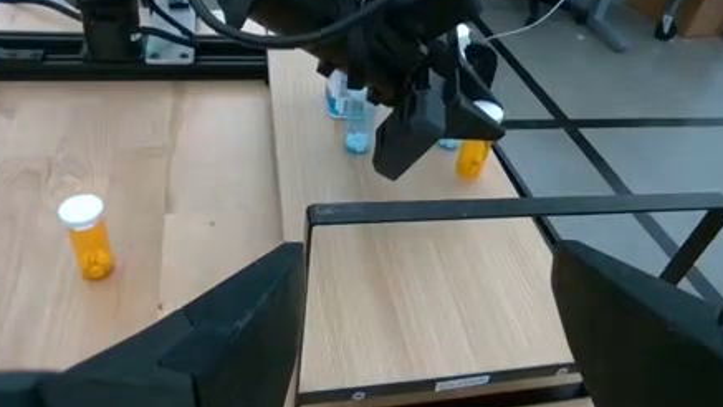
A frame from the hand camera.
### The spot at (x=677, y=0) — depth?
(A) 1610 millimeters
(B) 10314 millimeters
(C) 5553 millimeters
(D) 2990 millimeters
D

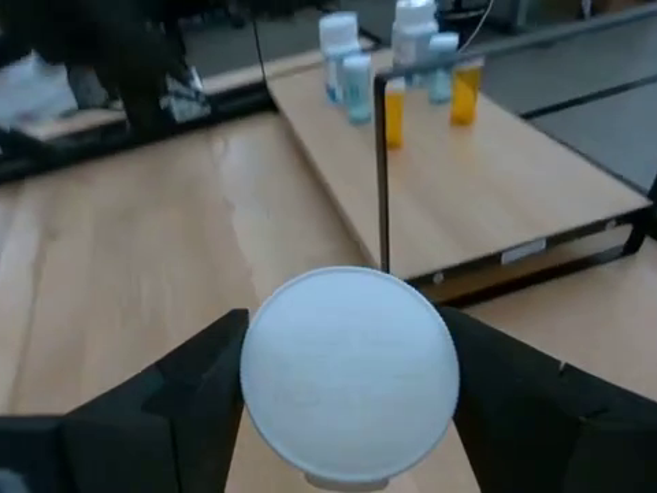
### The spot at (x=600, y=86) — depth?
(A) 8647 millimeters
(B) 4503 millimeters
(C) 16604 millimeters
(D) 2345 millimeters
D

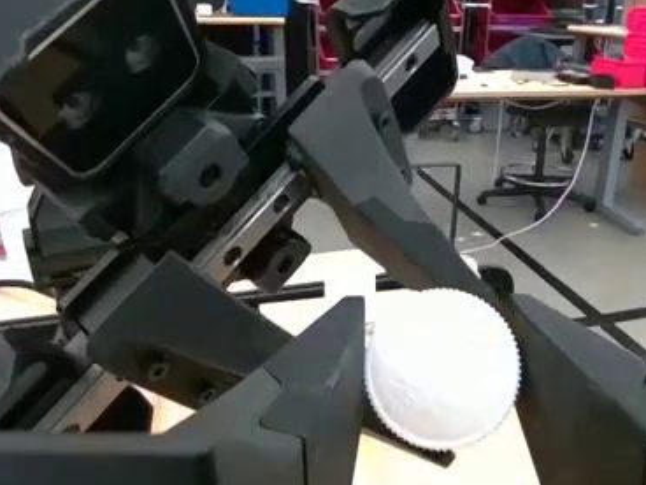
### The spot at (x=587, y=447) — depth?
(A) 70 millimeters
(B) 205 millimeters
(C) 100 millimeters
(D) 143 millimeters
A

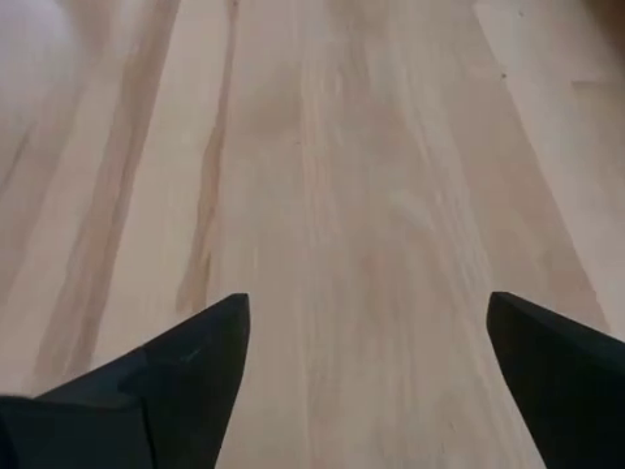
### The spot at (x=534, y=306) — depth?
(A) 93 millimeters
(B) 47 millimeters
A

